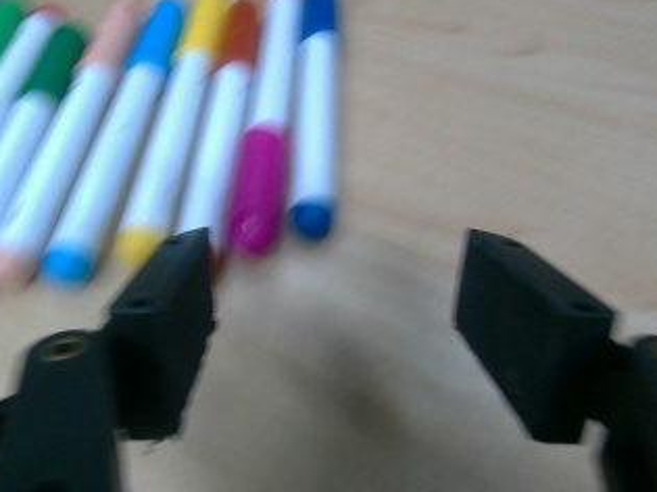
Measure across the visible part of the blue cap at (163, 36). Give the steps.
Physical size ≈ 1.6 cm
Opposite edges: (142, 29), (178, 41)
Size in the image = √((178 − 142)² + (41 − 29)²) = 38 px
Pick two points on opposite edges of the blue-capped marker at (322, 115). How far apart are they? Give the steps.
Physical size ≈ 1.6 cm
Opposite edges: (296, 115), (337, 115)
Size in the image = 337 − 296 = 41 px
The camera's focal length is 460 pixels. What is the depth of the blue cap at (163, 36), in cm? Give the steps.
Distance from the camera = focal length × physical size / size in the image = 460 × 1.6 / 38 = 19.4 cm
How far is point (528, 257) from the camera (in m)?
0.084
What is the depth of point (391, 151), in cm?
17.4
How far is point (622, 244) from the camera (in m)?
0.154
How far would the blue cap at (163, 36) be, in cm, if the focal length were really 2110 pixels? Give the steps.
Distance from the camera = focal length × physical size / size in the image = 2110 × 1.6 / 38 = 88.8 cm
